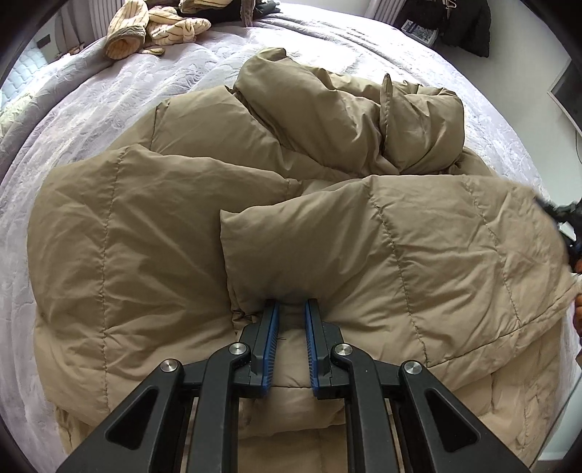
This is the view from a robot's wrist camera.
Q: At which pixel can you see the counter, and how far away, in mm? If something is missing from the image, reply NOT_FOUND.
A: NOT_FOUND
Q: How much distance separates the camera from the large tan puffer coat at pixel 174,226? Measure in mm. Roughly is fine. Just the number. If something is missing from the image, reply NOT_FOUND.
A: 96
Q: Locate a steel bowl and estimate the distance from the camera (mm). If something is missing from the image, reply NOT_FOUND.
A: NOT_FOUND
